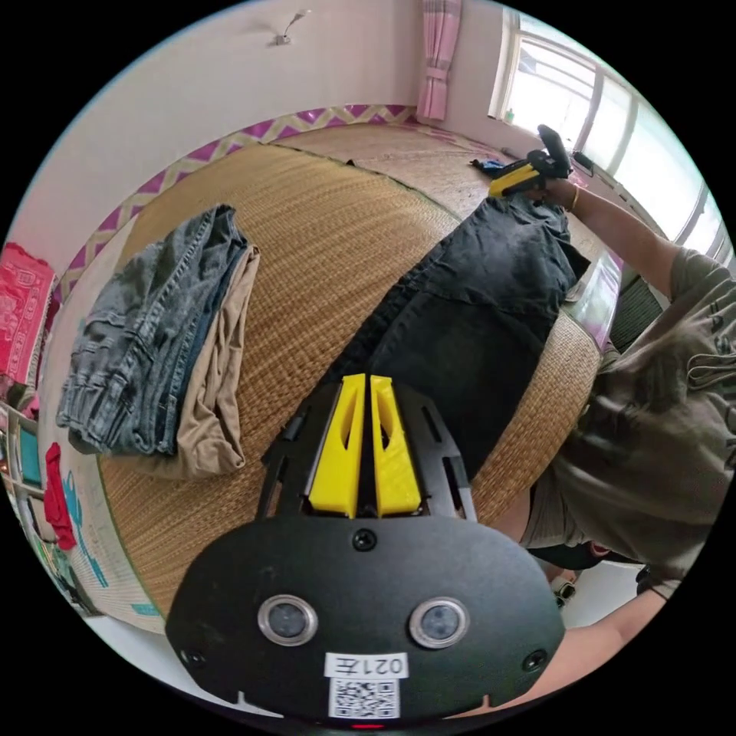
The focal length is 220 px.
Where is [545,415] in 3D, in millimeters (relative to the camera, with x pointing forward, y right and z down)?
(311, 316, 71)

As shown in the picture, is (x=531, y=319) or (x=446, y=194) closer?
(x=531, y=319)

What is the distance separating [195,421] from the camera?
10.69 inches

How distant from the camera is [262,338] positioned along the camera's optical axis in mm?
363

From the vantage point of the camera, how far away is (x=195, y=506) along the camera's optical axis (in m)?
0.260

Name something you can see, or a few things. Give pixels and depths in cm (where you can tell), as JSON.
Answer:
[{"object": "person", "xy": [659, 428]}, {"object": "tan garment", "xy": [215, 399], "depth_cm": 30.7}]

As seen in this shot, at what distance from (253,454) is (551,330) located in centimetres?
64.7

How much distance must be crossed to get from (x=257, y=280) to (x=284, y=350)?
20.2cm

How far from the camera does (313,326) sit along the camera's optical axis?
371 millimetres

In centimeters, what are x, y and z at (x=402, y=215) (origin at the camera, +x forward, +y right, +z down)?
(49.7, 9.0, -43.8)

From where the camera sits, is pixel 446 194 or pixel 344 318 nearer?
pixel 344 318

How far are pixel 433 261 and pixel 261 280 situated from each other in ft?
1.237

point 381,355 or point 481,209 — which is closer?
point 381,355

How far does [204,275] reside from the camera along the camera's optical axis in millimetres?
305

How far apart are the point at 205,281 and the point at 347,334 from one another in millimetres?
284

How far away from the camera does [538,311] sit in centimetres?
36.5

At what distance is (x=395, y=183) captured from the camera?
58.5 cm

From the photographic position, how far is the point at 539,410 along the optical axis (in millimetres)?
315
